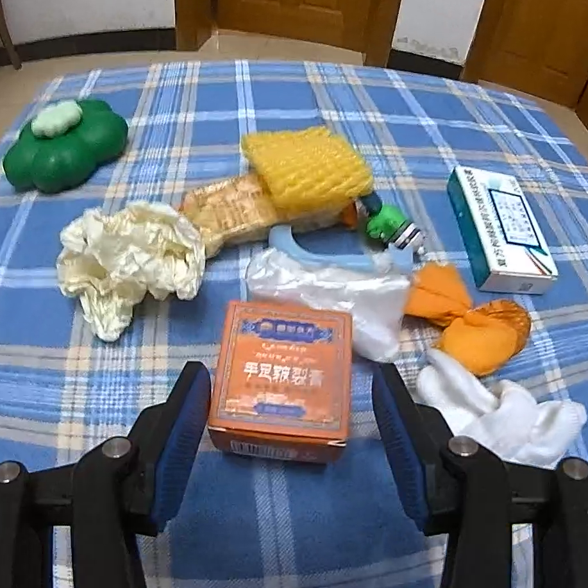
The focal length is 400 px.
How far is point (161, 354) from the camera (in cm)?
16.6
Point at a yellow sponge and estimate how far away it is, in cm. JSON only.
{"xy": [309, 168], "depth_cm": 18.4}
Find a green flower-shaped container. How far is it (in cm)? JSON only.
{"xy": [60, 163], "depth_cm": 21.0}
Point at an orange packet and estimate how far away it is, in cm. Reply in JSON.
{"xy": [281, 403], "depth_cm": 11.4}
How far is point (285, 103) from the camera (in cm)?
30.1
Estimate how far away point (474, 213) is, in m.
0.212
